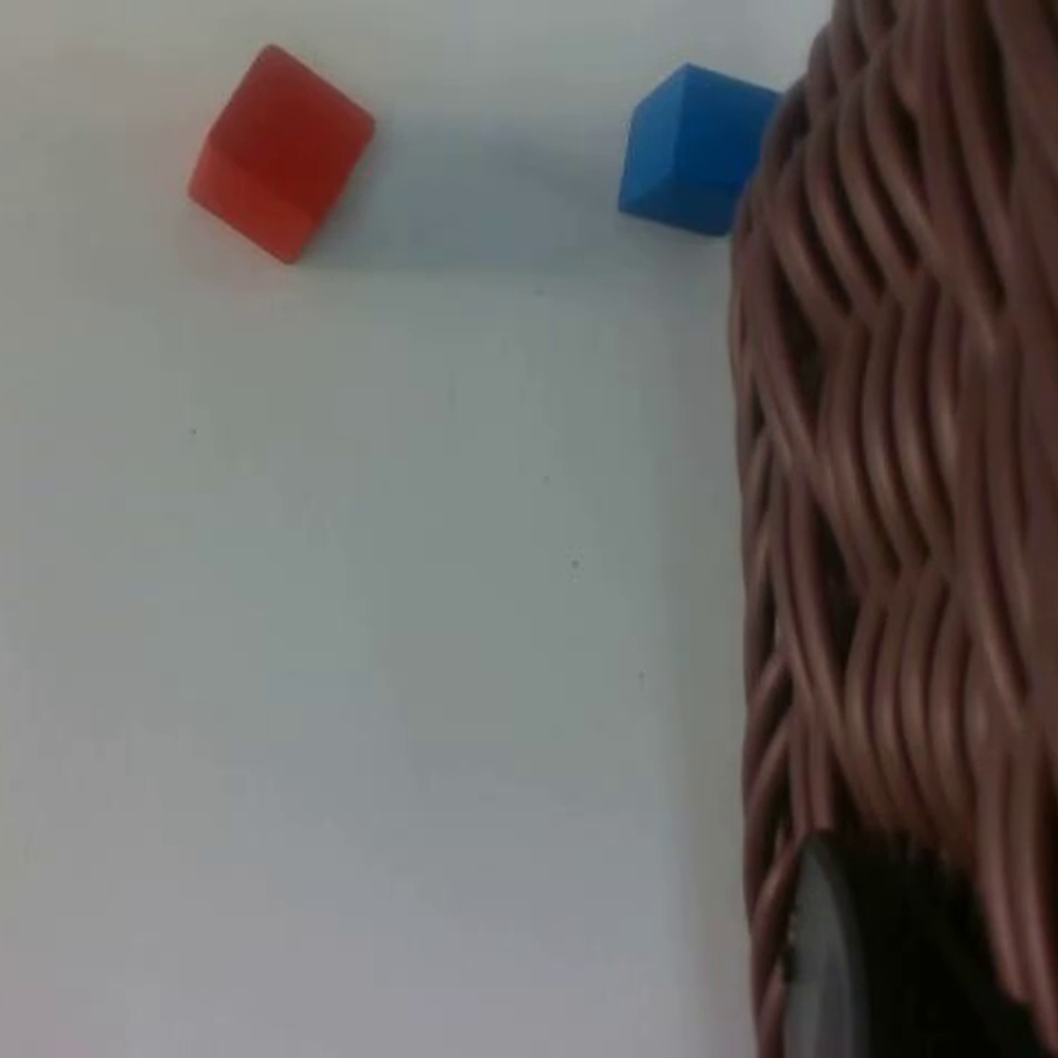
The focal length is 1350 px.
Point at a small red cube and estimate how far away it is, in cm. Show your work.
Location: (281, 150)
Edge pixels: (232, 226), (327, 83)
Size in pixels = sqrt((327 - 232)^2 + (226 - 83)^2) = 172 px
True size ≈ 3.8 cm
Depth = focal length * true size / size in pixels = 1350 * 3.8 / 172 = 29.8 cm
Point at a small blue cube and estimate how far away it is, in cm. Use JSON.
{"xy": [699, 146], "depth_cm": 32.7}
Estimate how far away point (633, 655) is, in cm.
33.5
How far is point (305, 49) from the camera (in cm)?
33.0
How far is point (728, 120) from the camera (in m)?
0.33
